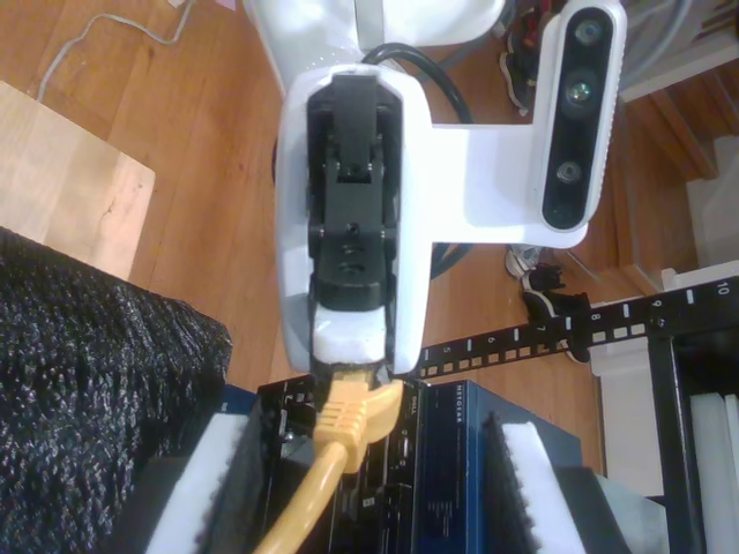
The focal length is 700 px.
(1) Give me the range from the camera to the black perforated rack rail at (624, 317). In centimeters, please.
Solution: 49.4 centimeters.
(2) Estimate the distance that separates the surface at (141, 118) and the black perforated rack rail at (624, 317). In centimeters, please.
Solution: 149.3 centimeters.
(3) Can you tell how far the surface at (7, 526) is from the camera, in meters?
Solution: 0.486 meters.
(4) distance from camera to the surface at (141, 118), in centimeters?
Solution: 172.0 centimeters.
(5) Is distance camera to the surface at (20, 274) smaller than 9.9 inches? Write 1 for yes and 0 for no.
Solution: 0
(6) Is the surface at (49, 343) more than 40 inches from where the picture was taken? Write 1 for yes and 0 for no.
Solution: 0
